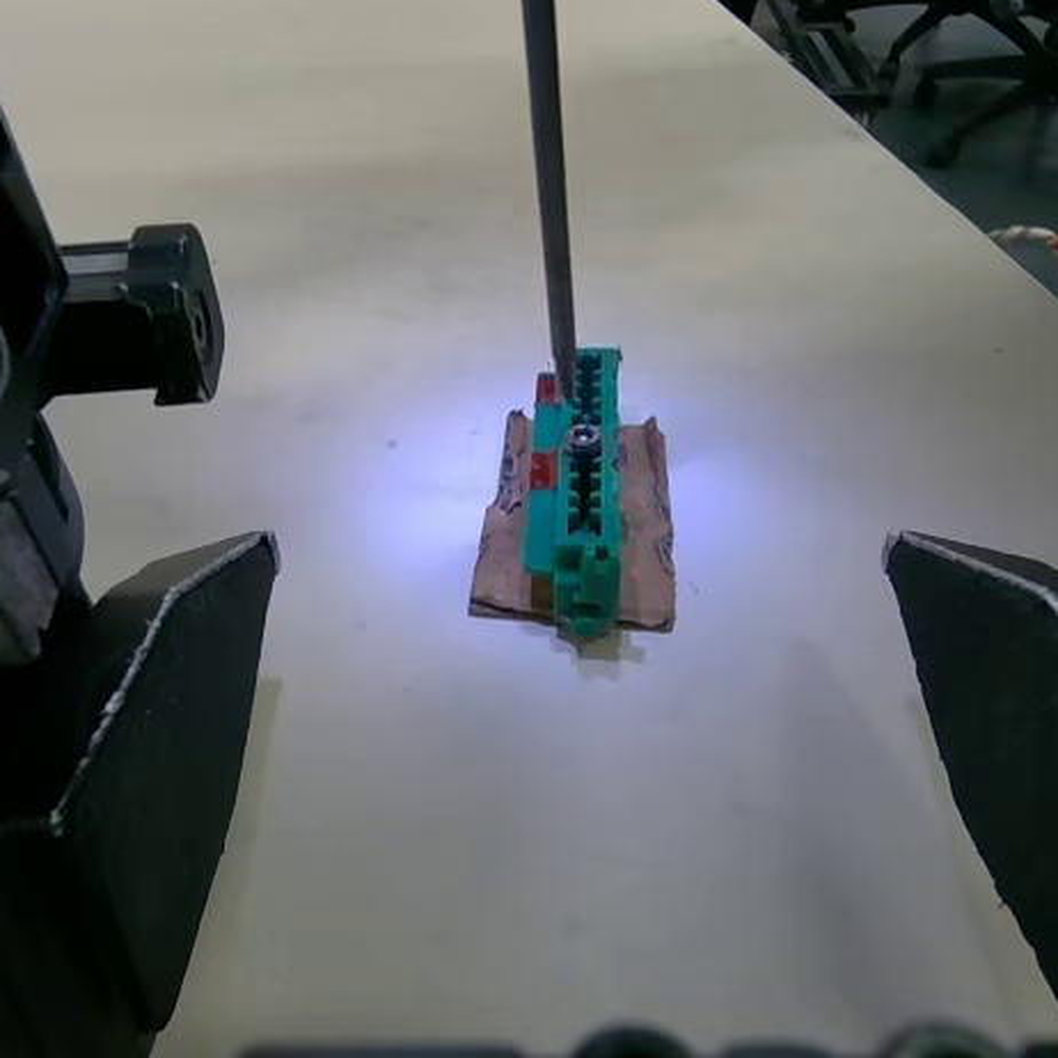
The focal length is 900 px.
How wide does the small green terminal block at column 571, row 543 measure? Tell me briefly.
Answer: Approximately 14 millimeters.
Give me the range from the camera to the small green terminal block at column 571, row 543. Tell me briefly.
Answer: Around 116 millimeters.
